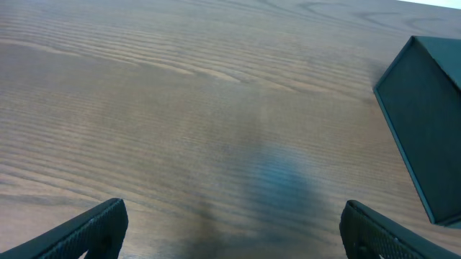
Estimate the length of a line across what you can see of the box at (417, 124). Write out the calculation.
Actual size ≈ 16.3 cm
Edges: (417, 37), (417, 192)
Size in pixels = 192 - 37 = 155 px
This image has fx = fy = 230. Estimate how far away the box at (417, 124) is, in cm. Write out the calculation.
Distance from the camera = focal length · actual size / size in pixels = 230 · 16.3 / 155 = 24.2 cm
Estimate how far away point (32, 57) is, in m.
0.311
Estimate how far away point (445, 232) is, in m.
0.209
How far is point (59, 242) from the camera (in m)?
0.061
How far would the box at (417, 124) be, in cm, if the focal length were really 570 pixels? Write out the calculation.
Distance from the camera = focal length · actual size / size in pixels = 570 · 16.3 / 155 = 59.9 cm
